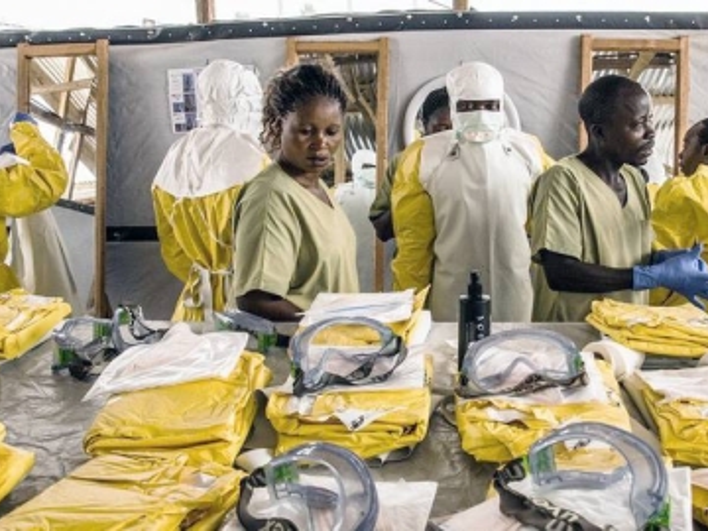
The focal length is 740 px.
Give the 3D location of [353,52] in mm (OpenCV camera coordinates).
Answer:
(0, -1194, 4154)

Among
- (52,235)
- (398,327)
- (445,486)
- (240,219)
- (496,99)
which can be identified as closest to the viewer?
(445,486)

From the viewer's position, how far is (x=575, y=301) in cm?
231

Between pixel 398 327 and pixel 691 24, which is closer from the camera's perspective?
pixel 398 327

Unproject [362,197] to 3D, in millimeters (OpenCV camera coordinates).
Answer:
(54, -377, 4124)

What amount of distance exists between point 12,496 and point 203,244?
183 centimetres

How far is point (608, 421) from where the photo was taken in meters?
1.21

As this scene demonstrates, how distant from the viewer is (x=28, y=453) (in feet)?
4.36

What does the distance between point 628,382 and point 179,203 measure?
2.06 meters

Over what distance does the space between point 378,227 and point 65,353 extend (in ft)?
5.50

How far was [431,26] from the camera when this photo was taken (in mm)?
4071

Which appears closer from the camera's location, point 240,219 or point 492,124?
point 240,219

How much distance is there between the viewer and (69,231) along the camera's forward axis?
4776 mm

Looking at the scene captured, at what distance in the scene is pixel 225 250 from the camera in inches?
117

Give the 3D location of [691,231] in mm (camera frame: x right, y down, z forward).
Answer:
(1114, -114, 2330)

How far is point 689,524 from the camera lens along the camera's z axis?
0.92 meters

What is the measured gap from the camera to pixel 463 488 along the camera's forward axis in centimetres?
119

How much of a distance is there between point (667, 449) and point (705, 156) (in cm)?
177

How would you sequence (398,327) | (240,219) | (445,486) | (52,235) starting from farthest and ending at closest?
(52,235)
(240,219)
(398,327)
(445,486)

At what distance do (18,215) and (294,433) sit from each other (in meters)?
2.40

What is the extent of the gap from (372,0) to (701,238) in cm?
262

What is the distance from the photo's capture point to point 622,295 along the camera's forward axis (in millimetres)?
2299

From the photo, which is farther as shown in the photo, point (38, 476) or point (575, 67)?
point (575, 67)
